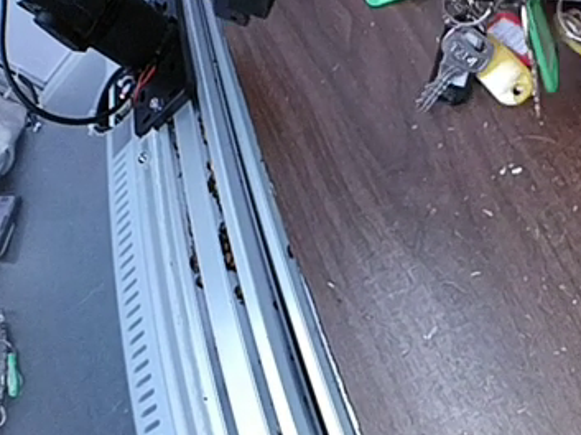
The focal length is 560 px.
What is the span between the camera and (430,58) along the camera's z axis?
0.299m

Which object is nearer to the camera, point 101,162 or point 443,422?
point 443,422

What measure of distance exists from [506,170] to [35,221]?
0.505m

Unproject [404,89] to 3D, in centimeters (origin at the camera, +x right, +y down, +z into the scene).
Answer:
(6.2, -7.2, 30.3)

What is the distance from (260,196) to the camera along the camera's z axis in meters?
0.349

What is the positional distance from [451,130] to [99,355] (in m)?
0.302

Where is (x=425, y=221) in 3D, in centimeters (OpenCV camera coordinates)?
(6.5, 0.2, 26.4)

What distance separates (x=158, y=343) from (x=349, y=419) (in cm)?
15.8

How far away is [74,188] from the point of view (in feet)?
1.743

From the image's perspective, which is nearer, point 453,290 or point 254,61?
point 453,290

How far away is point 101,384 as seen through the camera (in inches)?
15.38

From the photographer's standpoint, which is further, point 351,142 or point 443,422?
point 351,142

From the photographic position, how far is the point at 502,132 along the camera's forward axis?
0.829ft

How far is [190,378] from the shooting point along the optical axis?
1.077 ft

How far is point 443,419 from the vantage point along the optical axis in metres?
0.222

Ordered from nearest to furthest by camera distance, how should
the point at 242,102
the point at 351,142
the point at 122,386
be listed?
the point at 351,142 < the point at 122,386 < the point at 242,102

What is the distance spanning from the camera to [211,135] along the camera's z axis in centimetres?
40.7

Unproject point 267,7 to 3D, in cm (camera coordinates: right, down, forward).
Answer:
(-0.9, -7.2, 18.4)

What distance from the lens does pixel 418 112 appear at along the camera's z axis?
11.42 inches

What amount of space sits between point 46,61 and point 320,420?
642 mm

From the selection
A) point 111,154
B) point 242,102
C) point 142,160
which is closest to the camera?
point 242,102

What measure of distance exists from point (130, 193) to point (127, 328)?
0.117 metres

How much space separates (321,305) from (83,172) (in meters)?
0.344
